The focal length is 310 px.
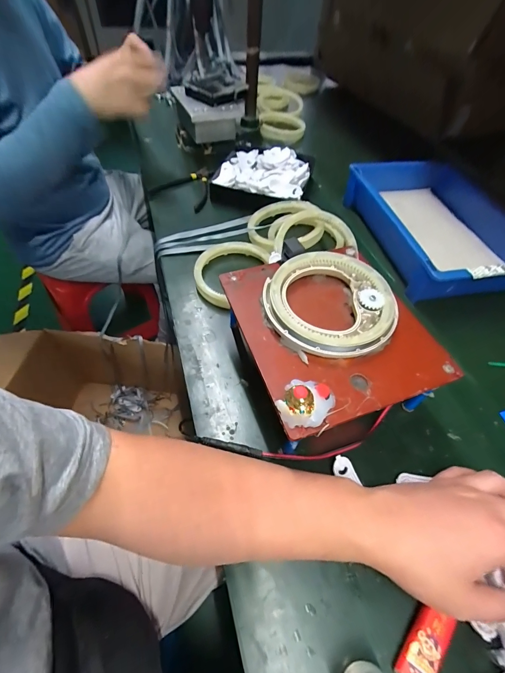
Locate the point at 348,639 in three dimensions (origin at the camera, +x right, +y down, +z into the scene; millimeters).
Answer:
(76, 240, 249)

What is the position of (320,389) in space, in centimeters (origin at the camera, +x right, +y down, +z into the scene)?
(5.8, 4.5, 26.8)

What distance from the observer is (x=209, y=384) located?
372mm

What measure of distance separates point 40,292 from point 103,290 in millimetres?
629

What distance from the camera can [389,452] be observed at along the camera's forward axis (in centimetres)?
34.1

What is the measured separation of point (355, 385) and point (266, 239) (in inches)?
12.07

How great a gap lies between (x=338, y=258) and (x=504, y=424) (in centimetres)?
27.0

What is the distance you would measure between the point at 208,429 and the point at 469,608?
9.79 inches

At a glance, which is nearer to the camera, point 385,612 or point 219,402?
point 385,612

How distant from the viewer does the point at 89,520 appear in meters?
0.250

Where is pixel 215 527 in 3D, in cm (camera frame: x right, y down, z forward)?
(-2.9, 14.7, 24.1)

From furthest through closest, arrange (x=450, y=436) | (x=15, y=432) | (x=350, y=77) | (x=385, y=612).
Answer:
(x=350, y=77) → (x=450, y=436) → (x=385, y=612) → (x=15, y=432)

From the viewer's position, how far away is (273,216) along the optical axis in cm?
54.2

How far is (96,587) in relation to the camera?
0.364 m

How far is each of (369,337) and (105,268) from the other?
72.0 cm

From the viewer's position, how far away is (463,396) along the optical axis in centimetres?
37.4

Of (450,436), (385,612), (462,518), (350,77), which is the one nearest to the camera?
(462,518)

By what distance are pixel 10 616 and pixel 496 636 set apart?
0.408 meters

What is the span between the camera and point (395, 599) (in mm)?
261

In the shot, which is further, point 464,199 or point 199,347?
point 464,199

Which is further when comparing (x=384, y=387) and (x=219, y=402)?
(x=219, y=402)

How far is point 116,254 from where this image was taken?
0.780 metres

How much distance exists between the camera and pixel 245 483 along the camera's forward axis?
0.839 ft
